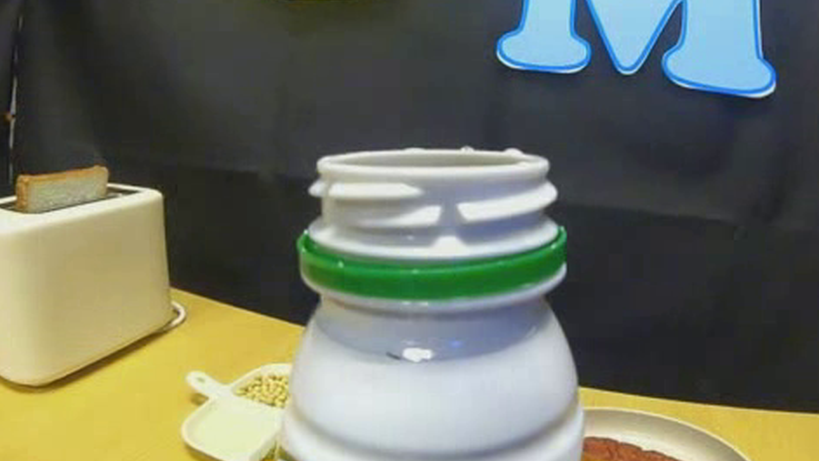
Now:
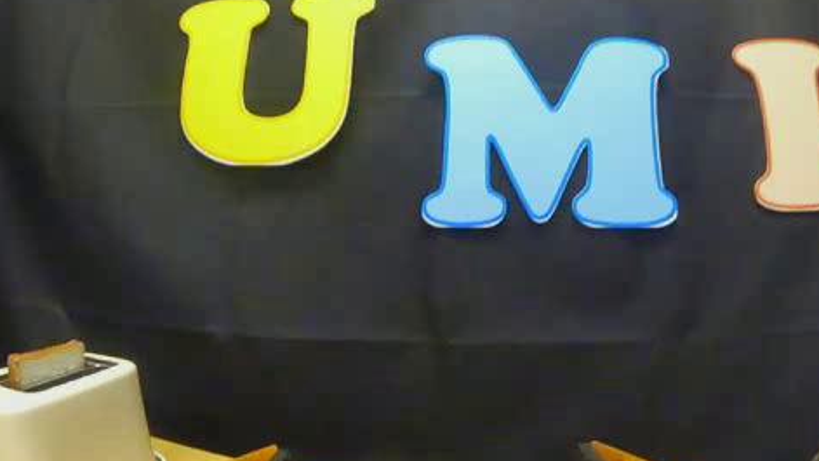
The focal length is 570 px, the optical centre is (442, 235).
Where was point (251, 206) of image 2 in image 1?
[309, 40]
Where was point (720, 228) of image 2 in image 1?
[818, 113]
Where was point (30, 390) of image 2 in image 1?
[34, 212]
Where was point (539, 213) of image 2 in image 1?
[626, 64]
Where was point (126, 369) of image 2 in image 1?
[149, 197]
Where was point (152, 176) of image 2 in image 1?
[205, 14]
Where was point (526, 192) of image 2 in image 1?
[613, 40]
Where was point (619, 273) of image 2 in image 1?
[707, 144]
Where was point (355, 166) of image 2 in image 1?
[427, 5]
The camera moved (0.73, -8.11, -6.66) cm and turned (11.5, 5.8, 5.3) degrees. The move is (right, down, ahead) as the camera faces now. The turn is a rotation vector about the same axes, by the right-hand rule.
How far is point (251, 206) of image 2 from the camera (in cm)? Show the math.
Match in image 1: (309, 40)
Lens distortion: too large to triangulate
Depth by eye ≈ 82.1 cm
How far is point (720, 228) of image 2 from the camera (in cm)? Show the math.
Match in image 1: (818, 113)
Lens distortion: too large to triangulate
Depth by eye ≈ 71.2 cm
